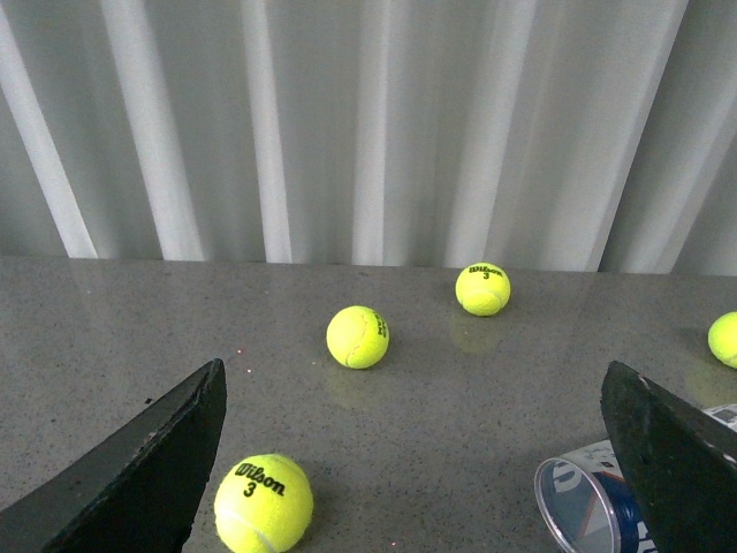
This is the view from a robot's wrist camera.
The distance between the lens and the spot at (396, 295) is 645 mm.
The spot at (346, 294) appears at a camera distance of 640 mm.
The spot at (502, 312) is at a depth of 623 mm.
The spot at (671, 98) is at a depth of 598 mm.
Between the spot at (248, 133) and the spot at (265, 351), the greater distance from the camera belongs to the spot at (248, 133).
